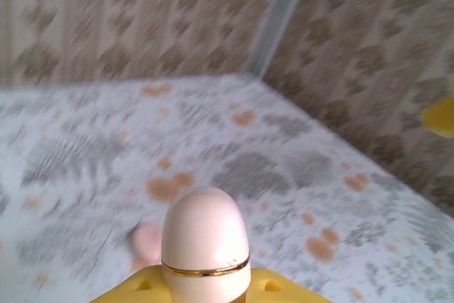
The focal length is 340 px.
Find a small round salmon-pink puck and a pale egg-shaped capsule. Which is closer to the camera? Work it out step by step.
Small round salmon-pink puck: pixel (148, 234), depth ≈ 35.8 cm
Pale egg-shaped capsule: pixel (204, 250), depth ≈ 7.7 cm
Comparison: 7.7 < 35.8
Closer: pale egg-shaped capsule
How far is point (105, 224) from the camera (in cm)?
37.2
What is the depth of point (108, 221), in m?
0.377
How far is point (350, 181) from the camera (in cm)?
61.6
